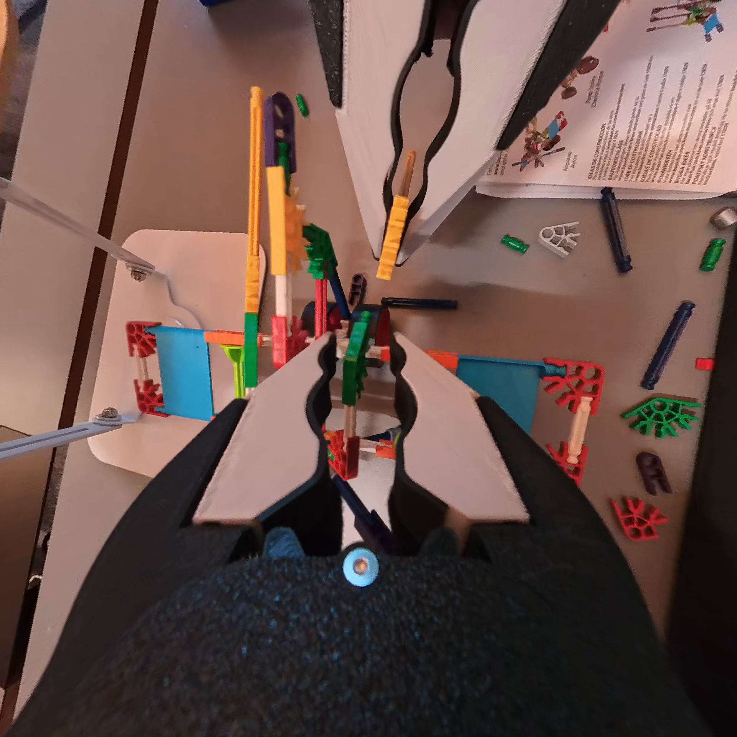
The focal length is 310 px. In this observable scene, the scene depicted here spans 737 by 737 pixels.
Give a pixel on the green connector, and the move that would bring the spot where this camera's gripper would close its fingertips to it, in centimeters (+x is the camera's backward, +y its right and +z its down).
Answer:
(355,367), offset (2.0, -0.6, 1.5)

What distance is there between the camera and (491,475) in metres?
0.071

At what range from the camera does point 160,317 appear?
283 mm

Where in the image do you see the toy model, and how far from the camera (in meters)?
(279, 343), 0.126 meters

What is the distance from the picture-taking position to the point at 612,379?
19.4cm

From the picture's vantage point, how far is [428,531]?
0.072 meters

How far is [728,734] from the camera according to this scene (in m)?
0.155

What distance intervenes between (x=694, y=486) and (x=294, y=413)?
0.231 meters

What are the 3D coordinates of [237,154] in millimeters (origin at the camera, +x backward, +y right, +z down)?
(-280, -119, -194)

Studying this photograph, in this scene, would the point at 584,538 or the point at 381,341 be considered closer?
the point at 584,538

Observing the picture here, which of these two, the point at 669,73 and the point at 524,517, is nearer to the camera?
the point at 524,517

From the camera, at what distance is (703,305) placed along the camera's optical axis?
7.23 inches

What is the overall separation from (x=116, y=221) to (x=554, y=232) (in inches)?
15.69

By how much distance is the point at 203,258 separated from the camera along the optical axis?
0.280 metres

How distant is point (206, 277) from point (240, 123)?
0.473 feet

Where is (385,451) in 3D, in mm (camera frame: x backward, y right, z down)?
(-166, 9, 45)

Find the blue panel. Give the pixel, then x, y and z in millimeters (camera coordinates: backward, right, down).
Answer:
(181, 370), at (-192, -116, 2)

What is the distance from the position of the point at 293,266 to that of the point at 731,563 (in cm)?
26.3

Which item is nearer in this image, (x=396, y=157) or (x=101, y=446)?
(x=396, y=157)

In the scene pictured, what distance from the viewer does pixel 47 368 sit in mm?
328
